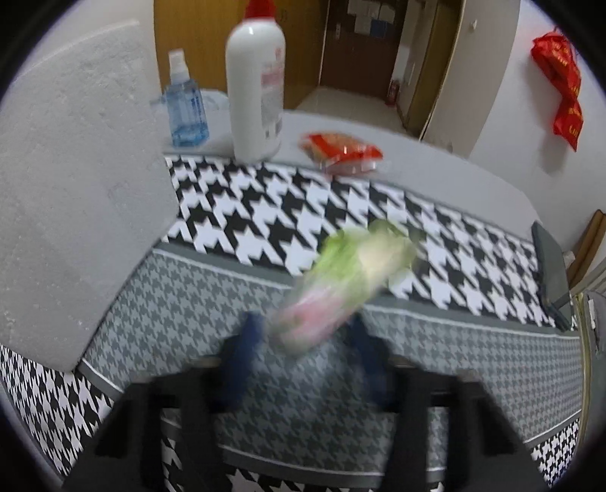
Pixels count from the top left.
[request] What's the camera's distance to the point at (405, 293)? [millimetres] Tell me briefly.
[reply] Maybe 148 mm.
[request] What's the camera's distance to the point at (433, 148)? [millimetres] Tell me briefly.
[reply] Maybe 288 mm.
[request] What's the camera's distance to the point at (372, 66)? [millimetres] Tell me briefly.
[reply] Maybe 2382 mm.
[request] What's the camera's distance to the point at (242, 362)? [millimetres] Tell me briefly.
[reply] Maybe 81 mm.
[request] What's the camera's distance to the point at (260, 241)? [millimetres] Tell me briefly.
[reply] Maybe 165 mm.
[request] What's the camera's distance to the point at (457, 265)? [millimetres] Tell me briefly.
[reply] Maybe 166 mm.
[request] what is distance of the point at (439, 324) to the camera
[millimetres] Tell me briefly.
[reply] Looks like 136 mm.
